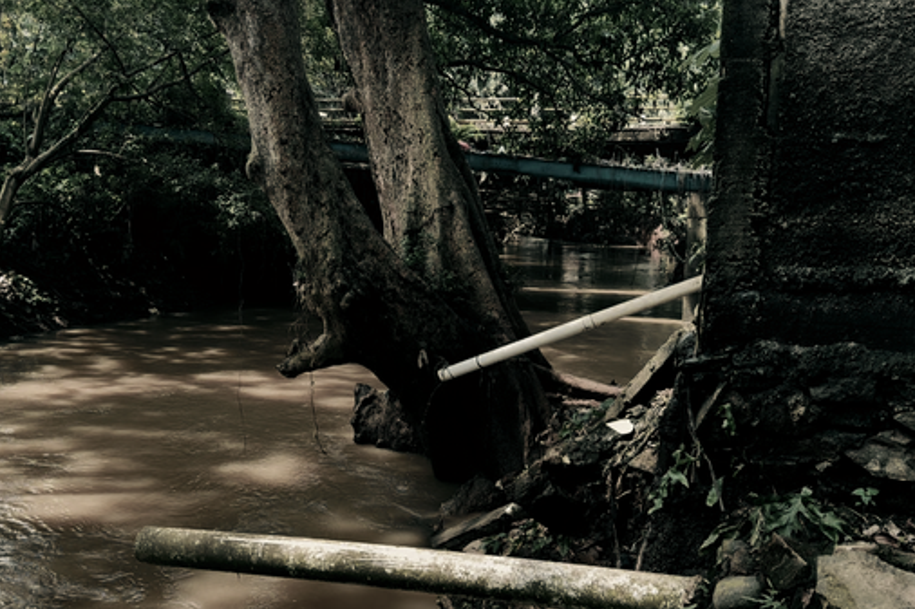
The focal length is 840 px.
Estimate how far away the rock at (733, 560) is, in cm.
243.9
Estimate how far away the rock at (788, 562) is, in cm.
225.6
